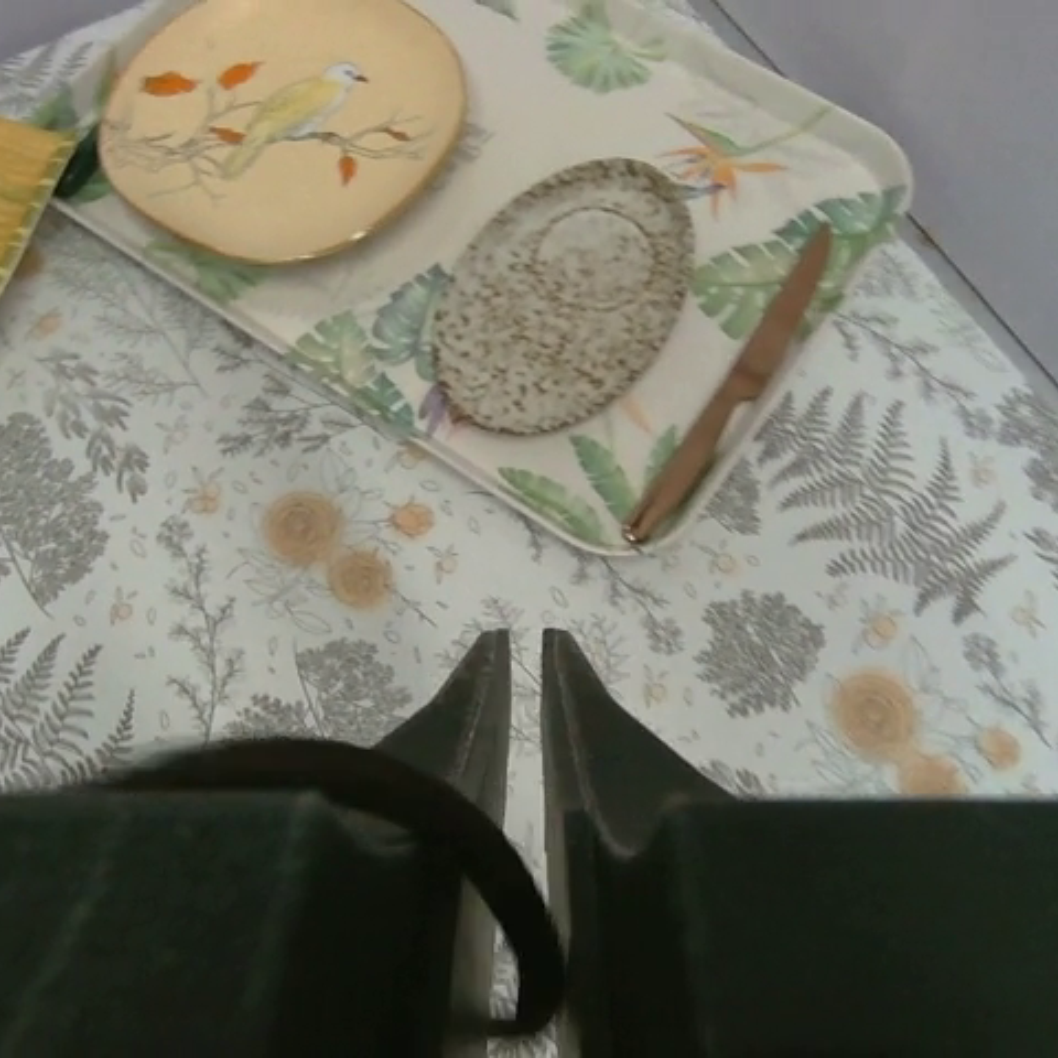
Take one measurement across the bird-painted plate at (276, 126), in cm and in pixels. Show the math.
Real size: about 20.2 cm
Opposite edges: (100, 132), (459, 132)
Size in the image = 459 - 100 = 359 px
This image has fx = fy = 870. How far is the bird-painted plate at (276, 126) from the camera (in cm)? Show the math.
Depth = focal length * real size / size in the image = 870 * 20.2 / 359 = 49.0 cm
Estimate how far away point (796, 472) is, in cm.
44.0
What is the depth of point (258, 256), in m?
0.447
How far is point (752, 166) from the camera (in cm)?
49.5
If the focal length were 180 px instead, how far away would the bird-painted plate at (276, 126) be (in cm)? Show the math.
Depth = focal length * real size / size in the image = 180 * 20.2 / 359 = 10.1 cm
